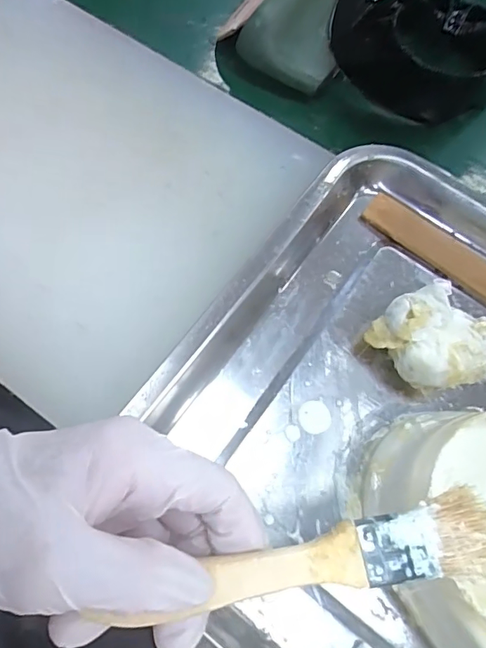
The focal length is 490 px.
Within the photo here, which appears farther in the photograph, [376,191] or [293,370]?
[376,191]

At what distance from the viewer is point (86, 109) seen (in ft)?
1.044

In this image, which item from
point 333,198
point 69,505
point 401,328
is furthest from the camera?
point 333,198

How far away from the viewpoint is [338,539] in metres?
0.182

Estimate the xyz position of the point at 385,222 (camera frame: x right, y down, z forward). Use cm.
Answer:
(8.7, -6.4, 30.8)

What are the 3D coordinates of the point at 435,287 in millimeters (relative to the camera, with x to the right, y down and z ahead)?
(99, -20, 263)

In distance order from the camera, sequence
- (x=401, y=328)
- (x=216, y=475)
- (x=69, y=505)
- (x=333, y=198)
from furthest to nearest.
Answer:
(x=333, y=198) > (x=401, y=328) > (x=216, y=475) > (x=69, y=505)

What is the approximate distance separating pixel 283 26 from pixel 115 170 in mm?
182

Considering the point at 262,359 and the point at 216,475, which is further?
the point at 262,359

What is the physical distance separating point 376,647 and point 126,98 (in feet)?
1.133

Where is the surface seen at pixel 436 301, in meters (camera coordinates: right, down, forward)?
(0.097, -0.012, 0.258)

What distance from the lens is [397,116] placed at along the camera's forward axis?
0.396m

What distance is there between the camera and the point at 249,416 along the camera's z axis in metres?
0.260

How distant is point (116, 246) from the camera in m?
0.293

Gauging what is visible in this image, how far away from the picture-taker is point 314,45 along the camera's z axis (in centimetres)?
37.4

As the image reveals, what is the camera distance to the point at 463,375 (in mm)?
255

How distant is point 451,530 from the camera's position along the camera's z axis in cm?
18.3

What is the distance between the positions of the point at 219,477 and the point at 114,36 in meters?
0.330

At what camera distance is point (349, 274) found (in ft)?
0.969

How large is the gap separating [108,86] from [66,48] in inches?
2.33

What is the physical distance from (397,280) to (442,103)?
0.616 ft

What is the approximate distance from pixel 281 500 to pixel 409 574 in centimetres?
7.7
